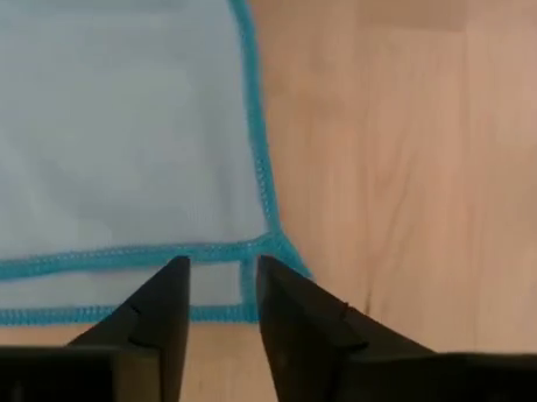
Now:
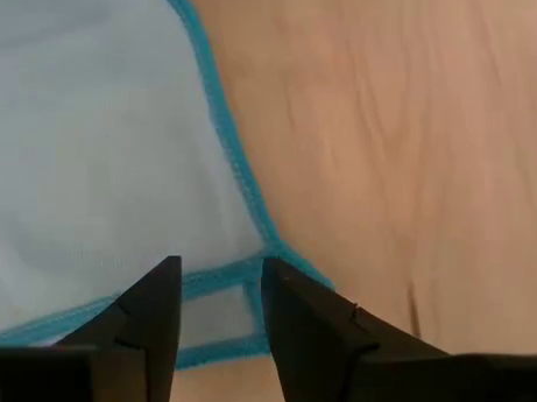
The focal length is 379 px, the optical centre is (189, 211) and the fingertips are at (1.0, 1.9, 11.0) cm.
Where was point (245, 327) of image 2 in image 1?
[236, 297]
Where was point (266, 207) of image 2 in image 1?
[275, 201]
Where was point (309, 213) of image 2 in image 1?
[306, 216]
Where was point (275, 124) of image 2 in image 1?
[295, 139]
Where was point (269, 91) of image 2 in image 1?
[296, 111]
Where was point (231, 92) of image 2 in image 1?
[266, 104]
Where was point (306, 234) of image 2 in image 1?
[301, 232]
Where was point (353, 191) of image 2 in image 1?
[344, 209]
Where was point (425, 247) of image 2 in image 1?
[388, 265]
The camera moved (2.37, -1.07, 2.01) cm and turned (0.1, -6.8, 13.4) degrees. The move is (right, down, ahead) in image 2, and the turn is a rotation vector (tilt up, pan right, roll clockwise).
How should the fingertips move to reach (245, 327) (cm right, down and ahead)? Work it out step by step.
Match in image 1: (236, 297)
Lens distortion: small
Without the rotation = (236, 297) rotated by (-0.1, 6.8, -13.4) degrees = (302, 281)
Parallax in x = 302 - 245 = 57 px
Pixels from centre = 302 - 189 = 113 px
Depth = (focal length × move right - pixels from centre × move ahead) / parallax = (379 × 2.37 - 113 × 2.01) / 57 = (898.23 - 227.13) / 57 = 671.1 / 57 = 11.8 cm
Right of the camera = (x - centre x) × depth / focal length = (245 - 189) × 11.8 / 379 = 1.7 cm
Down from the camera = (y - centre y) × depth / focal length = (327 - 211) × 11.8 / 379 = 3.6 cm
Offset = (right, down, depth) - fingertips = (1.7, 3.6, 11.8) - (1.0, 1.9, 11.0) = (0.7, 1.7, 0.8) cm
Between the fingers? no
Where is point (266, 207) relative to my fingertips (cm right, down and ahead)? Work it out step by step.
Match in image 1: (275, 201)
Lens distortion: small
Without the rotation = (275, 201) rotated by (-0.1, 6.8, -13.4) degrees = (319, 176)
Parallax in x = 319 - 266 = 53 px
Pixels from centre = 319 - 189 = 130 px
Depth = (focal length × move right - pixels from centre × move ahead) / parallax = (379 × 2.37 - 130 × 2.01) / 53 = (898.23 - 261.3) / 53 = 636.93 / 53 = 12.0 cm
Right of the camera = (x - centre x) × depth / focal length = (266 - 189) × 12.0 / 379 = 2.4 cm
Down from the camera = (y - centre y) × depth / focal length = (207 - 211) × 12.0 / 379 = -0.1 cm
Offset = (right, down, depth) - fingertips = (2.4, -0.1, 12.0) - (1.0, 1.9, 11.0) = (1.4, -2.0, 1.0) cm
Between the fingers? no
